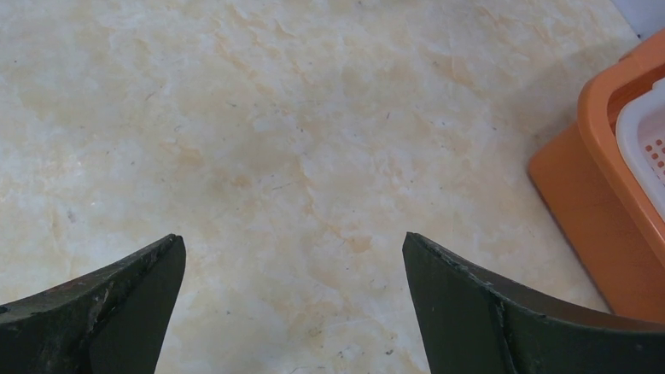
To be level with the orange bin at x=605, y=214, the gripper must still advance 8.8 cm.
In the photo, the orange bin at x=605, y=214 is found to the right of the gripper.
